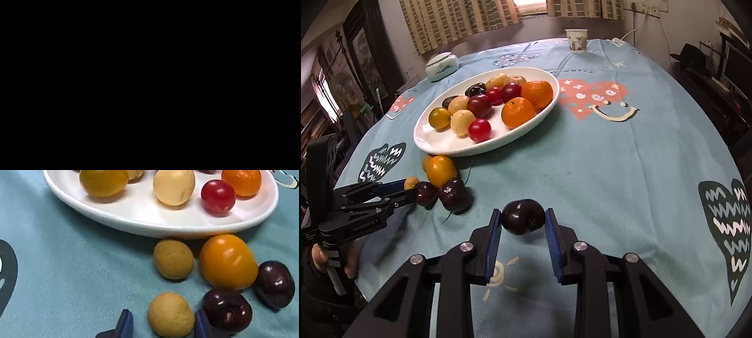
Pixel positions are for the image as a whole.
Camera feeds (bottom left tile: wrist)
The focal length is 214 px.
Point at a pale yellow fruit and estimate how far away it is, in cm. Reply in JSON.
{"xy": [170, 315], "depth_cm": 11.0}
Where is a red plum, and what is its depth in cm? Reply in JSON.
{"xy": [217, 196], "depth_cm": 17.3}
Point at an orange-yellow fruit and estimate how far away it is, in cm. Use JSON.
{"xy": [228, 261], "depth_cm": 12.8}
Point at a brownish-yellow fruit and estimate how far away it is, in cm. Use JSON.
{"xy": [173, 258], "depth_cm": 13.4}
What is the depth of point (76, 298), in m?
0.13
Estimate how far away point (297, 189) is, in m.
0.28
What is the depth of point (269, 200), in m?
0.19
